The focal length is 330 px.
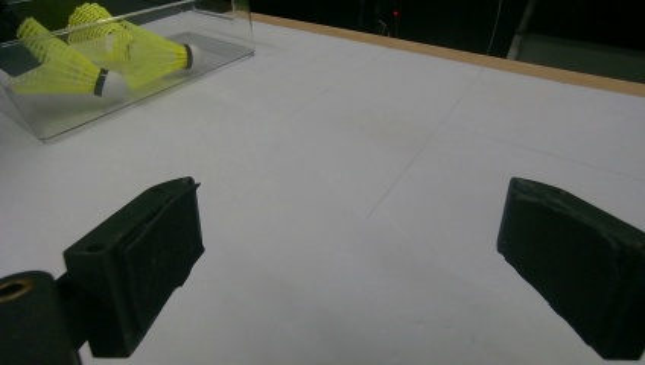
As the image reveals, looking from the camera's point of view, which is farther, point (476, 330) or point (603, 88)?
point (603, 88)

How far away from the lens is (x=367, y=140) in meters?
0.266

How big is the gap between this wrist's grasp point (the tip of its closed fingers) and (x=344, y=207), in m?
0.099

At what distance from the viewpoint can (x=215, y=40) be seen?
0.359 m

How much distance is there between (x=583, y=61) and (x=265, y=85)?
1289 millimetres

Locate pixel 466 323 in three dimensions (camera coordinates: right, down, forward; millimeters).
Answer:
(68, 65, 153)

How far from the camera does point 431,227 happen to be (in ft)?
0.649

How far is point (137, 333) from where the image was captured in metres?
0.064

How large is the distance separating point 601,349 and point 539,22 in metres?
1.429

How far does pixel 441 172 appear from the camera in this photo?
0.236m

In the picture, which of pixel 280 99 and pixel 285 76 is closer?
pixel 280 99

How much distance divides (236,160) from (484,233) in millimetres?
175

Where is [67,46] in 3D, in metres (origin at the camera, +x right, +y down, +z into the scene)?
(-0.194, -0.105, 0.251)

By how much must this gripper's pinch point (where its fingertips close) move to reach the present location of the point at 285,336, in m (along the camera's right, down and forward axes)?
(-0.025, 0.061, 0.037)

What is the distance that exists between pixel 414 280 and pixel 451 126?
15.9 centimetres

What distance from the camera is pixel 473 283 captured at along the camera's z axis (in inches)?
6.66

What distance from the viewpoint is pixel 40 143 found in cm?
26.8

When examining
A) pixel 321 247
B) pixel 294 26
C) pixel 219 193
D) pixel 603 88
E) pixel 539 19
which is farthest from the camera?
pixel 539 19

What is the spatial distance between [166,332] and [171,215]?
104 mm

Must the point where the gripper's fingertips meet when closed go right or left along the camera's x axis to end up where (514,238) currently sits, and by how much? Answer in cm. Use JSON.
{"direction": "right", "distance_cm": 4.4}

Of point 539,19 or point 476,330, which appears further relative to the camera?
point 539,19

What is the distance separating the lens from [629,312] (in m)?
0.064

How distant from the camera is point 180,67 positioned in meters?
0.337

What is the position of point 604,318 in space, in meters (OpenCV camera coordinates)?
(0.059, 0.028, 0.068)

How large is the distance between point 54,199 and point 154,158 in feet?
0.222

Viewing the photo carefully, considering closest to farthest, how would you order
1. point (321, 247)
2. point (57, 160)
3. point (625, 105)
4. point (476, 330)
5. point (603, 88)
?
point (476, 330) < point (321, 247) < point (57, 160) < point (625, 105) < point (603, 88)

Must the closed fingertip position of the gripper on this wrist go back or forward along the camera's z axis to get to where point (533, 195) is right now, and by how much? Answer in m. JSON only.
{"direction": "back", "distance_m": 0.029}
